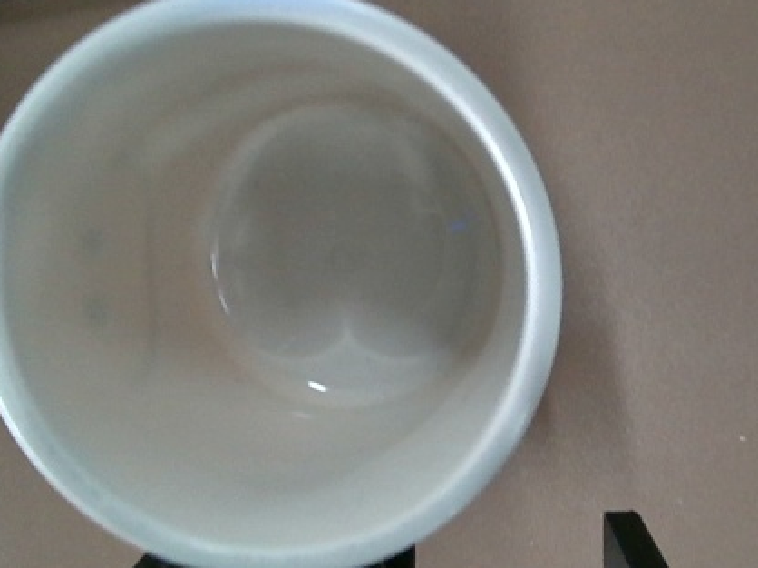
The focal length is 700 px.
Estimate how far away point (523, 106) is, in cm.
19.3
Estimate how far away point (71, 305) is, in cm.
13.8
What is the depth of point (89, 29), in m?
0.191
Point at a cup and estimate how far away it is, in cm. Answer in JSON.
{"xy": [263, 251], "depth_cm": 19.6}
